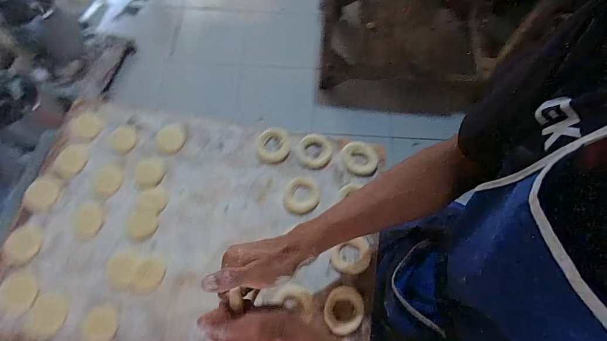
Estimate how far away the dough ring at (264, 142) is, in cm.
57.6
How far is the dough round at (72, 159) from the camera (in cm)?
57.6
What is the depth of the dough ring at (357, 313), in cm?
49.3
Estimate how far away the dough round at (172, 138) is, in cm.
59.1
